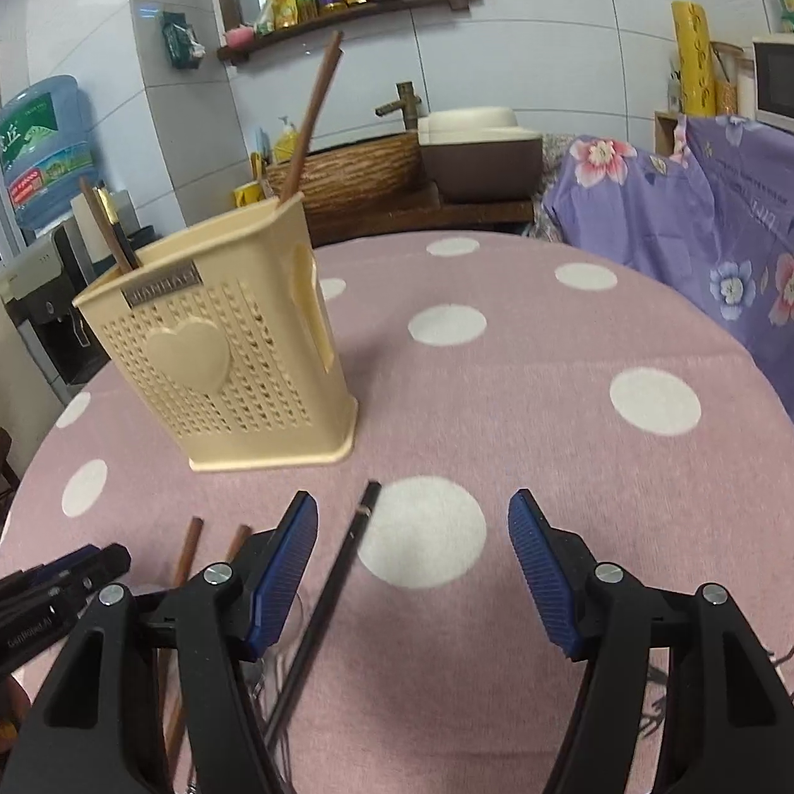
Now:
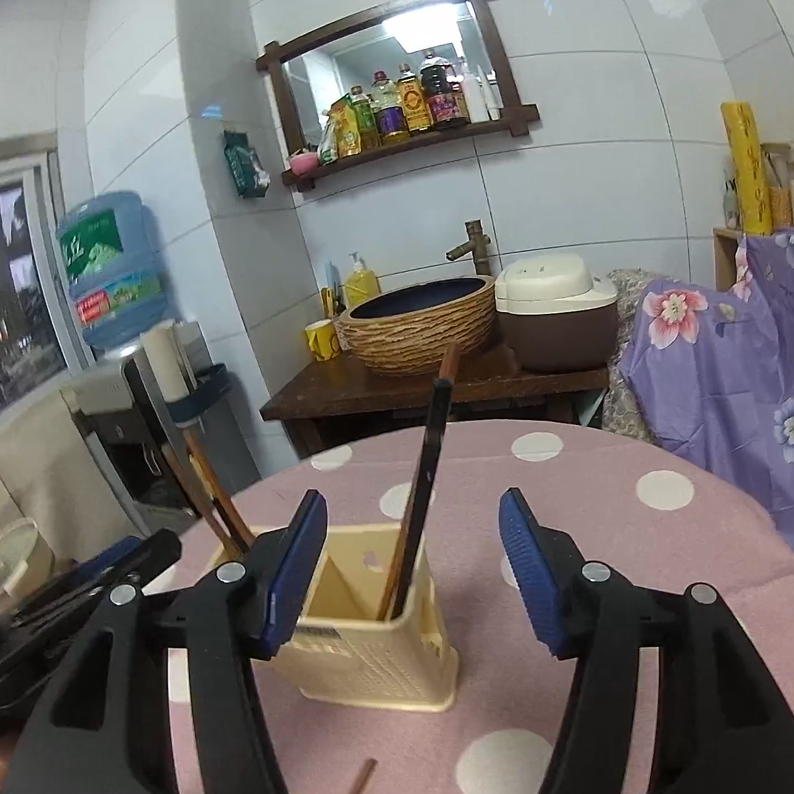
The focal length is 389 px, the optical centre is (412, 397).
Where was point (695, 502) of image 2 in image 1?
[619, 286]
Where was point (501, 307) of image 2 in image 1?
[423, 141]
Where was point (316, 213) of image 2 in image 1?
[248, 85]
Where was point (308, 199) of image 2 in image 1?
[242, 72]
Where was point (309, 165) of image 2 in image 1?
[245, 37]
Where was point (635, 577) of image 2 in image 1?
[556, 333]
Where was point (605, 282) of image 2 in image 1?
[531, 127]
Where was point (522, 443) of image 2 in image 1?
[438, 245]
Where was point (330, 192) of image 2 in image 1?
[264, 64]
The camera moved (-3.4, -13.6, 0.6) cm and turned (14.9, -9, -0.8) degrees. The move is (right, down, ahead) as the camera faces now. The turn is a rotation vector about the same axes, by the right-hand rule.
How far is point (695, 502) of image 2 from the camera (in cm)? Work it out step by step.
Match in image 1: (619, 286)
Lens distortion: too large to triangulate
Depth ≈ 32.9 cm
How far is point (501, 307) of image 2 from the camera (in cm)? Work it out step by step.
Match in image 1: (423, 141)
Lens distortion: too large to triangulate
Depth ≈ 68.0 cm
